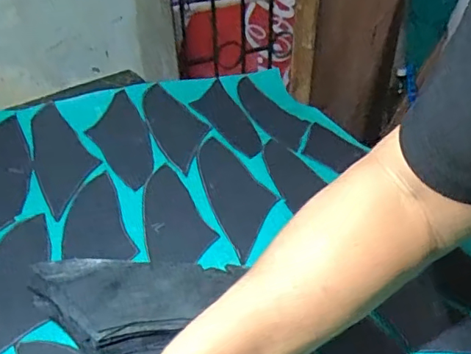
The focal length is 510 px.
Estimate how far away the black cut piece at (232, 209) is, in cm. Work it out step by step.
Edges: (206, 141), (257, 235)
True span ~ 12.0 cm
Span in pixels = sqrt((257 - 206)**2 + (235 - 141)**2) = 107 px
Depth = focal length * true span / span in pixels = 510 * 12.0 / 107 = 57.2 cm
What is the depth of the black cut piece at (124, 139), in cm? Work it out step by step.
Edges: (104, 111), (150, 174)
True span ~ 9.8 cm
Span in pixels = sqrt((150 - 104)**2 + (174 - 111)**2) = 78 px
Depth = focal length * true span / span in pixels = 510 * 9.8 / 78 = 64.1 cm
